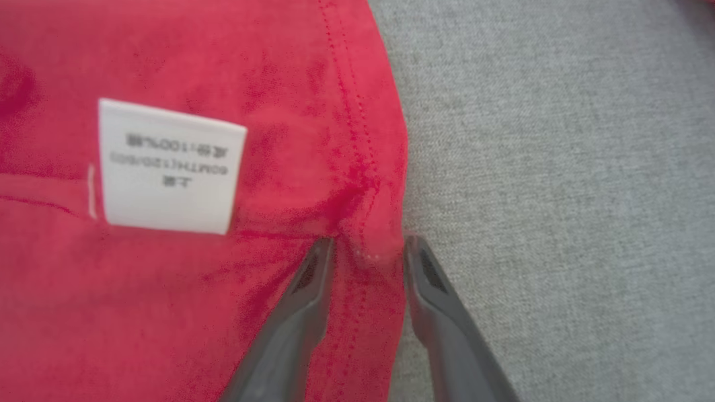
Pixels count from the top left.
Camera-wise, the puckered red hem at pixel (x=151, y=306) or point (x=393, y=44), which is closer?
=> The nearer one is the puckered red hem at pixel (x=151, y=306).
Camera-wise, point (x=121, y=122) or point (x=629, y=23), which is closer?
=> The nearer one is point (x=121, y=122).
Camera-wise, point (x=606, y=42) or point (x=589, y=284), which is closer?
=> The nearer one is point (x=589, y=284).
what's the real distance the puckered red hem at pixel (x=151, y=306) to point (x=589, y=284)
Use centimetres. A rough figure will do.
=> Roughly 14cm.
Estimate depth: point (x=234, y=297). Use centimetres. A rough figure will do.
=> Approximately 10cm.
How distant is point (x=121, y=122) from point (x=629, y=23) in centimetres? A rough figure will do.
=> About 17cm.
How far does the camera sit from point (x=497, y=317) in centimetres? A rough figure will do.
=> That's 10cm.
